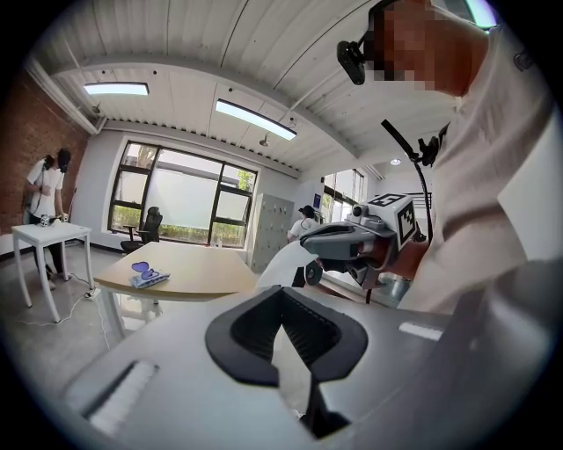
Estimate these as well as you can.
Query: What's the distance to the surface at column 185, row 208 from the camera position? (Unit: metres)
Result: 2.779
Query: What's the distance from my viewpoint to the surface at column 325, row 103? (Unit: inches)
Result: 54.5
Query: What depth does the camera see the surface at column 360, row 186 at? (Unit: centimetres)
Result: 605.2
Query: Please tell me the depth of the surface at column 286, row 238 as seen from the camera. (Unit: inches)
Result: 131.8
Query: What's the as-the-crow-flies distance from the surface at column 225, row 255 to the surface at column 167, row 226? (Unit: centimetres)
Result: 238.8
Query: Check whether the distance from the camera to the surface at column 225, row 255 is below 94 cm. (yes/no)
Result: No.
